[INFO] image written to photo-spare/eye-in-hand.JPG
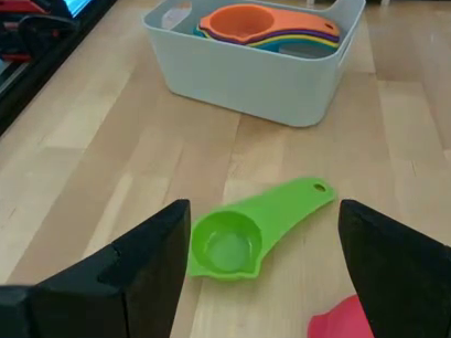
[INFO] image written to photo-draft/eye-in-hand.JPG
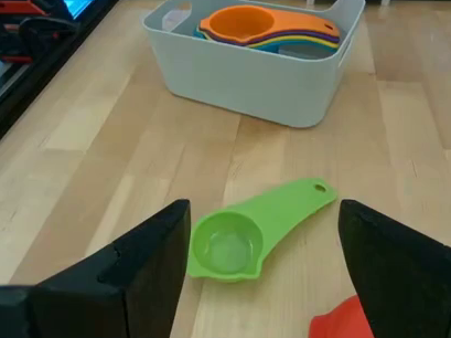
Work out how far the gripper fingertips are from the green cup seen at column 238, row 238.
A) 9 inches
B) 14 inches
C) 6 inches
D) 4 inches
C)
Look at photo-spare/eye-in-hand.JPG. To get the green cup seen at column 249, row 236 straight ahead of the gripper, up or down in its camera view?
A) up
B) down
B)
